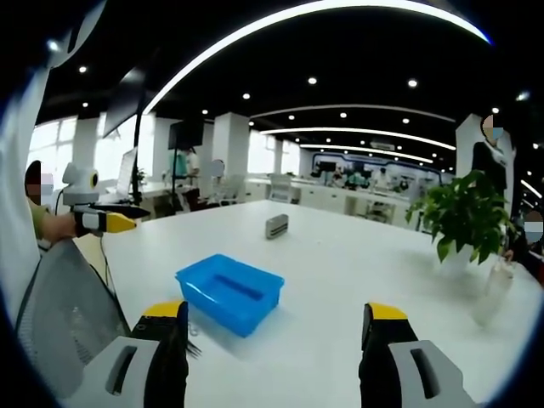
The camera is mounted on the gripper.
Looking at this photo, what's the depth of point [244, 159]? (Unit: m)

About 4.20 meters.

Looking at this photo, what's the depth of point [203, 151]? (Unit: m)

Its depth is about 4.26 meters.

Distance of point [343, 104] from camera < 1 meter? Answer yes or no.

no

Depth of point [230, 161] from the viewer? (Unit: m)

Depth: 3.87 meters.

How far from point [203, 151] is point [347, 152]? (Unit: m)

roughly 4.20 meters

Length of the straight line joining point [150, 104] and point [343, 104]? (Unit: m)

roughly 3.85 meters

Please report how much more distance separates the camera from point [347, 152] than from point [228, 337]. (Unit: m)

Roughly 4.79 meters.

